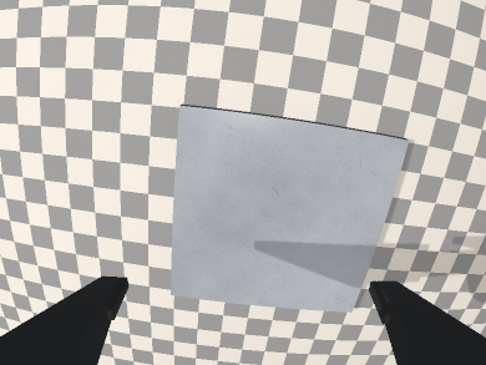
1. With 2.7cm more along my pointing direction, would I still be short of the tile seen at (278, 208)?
yes
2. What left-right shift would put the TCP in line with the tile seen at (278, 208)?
right by 1.3cm
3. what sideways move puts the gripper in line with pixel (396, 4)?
right by 6.1cm
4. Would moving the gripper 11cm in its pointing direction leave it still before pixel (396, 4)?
no
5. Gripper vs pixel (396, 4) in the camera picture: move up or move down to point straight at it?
up
